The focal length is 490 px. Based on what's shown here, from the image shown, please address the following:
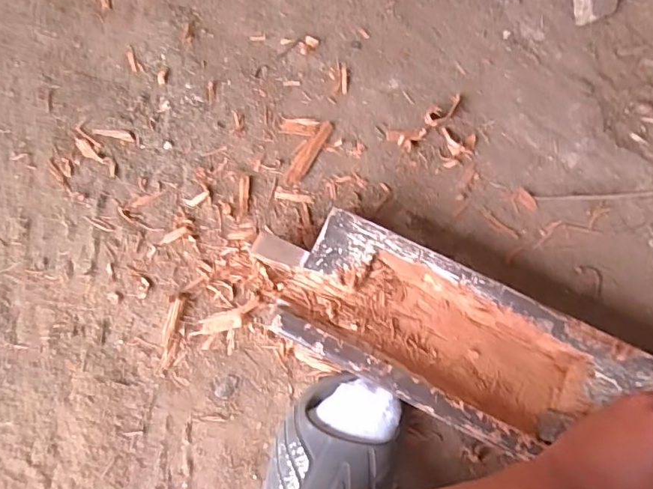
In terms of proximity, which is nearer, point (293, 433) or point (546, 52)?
point (293, 433)

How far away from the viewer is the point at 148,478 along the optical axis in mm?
512

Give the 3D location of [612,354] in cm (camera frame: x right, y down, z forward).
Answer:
(25.6, 9.9, 44.0)

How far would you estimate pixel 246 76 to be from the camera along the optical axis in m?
0.542

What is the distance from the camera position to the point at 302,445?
18.39 inches

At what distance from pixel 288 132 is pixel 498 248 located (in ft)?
0.850

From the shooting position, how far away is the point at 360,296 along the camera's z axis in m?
0.473

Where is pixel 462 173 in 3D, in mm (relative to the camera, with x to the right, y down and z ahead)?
(143, -76, 517)

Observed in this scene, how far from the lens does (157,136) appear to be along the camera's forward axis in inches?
21.46

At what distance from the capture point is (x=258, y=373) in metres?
0.516

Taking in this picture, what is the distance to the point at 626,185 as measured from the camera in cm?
51.2

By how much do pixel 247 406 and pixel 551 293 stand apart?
33.8 cm

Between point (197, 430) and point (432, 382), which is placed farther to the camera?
point (197, 430)

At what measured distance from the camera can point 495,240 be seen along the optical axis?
20.21 inches

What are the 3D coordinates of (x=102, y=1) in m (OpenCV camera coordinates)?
(-0.257, -0.278, 0.555)

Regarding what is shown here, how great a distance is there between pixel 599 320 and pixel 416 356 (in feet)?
0.649

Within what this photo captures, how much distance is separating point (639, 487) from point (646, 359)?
0.542 feet

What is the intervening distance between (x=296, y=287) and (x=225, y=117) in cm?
21.1

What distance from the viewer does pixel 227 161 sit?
53.8 centimetres

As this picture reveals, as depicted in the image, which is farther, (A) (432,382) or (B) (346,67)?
(B) (346,67)

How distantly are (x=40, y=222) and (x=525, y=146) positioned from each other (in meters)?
0.536
